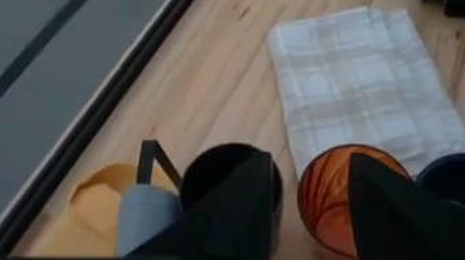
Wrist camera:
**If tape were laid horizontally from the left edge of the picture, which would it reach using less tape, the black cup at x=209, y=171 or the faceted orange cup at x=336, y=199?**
The black cup.

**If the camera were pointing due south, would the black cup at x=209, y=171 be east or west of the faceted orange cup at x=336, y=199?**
East.

